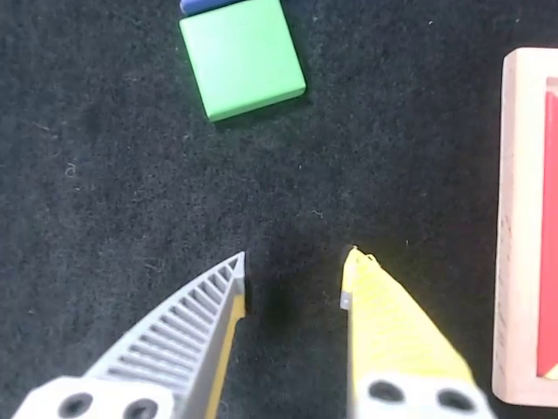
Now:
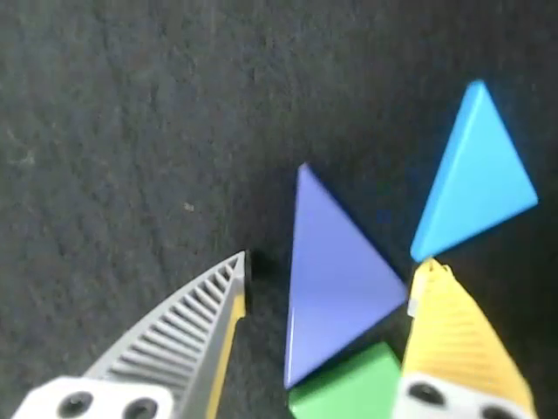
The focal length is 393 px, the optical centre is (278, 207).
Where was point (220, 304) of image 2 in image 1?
on the gripper
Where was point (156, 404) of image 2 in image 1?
on the gripper
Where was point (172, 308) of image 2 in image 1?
on the gripper
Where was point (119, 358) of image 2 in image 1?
on the gripper
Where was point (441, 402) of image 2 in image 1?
on the gripper
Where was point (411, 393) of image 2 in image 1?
on the gripper
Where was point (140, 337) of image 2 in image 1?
on the gripper
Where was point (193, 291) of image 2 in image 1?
on the gripper
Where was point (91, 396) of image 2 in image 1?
on the gripper
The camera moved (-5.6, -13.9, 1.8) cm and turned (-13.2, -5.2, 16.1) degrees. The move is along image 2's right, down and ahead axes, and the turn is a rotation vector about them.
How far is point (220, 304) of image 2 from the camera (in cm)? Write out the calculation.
Same point in image 1: it moves with the camera, so can't triangulate
Depth by eye ≈ 10.5 cm
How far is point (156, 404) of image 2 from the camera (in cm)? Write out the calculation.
Same point in image 1: it moves with the camera, so can't triangulate
Depth by eye ≈ 7.2 cm
